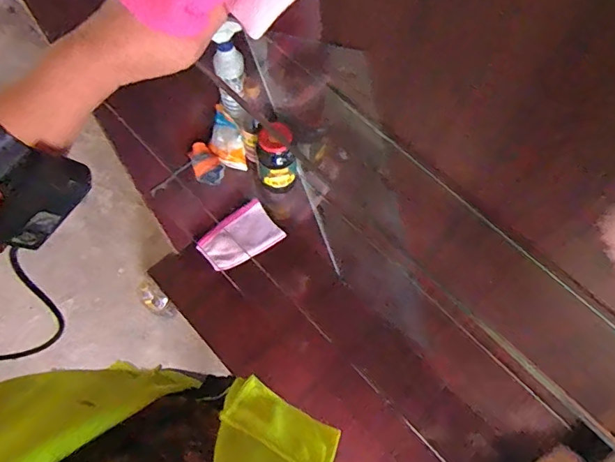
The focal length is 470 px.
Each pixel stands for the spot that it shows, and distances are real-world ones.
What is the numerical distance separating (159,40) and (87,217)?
2.317 meters

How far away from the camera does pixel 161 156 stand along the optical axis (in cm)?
106.2

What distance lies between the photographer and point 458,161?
39.44 inches

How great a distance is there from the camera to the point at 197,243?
141.8cm

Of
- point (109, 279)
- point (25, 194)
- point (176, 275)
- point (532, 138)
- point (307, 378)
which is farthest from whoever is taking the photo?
point (109, 279)

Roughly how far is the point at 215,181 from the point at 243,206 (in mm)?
383

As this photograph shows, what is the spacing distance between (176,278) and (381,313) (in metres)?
0.623

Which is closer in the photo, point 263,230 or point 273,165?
point 273,165

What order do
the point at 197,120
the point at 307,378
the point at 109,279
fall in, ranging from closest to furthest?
the point at 197,120, the point at 307,378, the point at 109,279

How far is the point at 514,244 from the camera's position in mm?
861

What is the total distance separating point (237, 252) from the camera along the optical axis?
1.416 meters

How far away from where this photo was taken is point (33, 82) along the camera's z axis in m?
0.309

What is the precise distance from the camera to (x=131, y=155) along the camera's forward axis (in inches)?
40.18

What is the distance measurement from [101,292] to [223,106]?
1.432 metres

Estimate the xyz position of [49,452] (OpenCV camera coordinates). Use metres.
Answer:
(-0.117, 0.101, 0.214)

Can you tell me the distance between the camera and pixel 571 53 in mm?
897

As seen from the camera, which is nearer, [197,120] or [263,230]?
[197,120]

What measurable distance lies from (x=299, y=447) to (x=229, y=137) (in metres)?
0.869

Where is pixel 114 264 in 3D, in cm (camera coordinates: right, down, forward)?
(-90.2, 15.5, 219.8)

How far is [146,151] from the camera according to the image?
1032 mm

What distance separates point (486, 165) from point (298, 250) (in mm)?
615

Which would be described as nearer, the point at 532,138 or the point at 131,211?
the point at 532,138

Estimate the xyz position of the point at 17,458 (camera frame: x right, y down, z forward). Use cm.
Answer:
(-12.6, 9.9, 20.4)
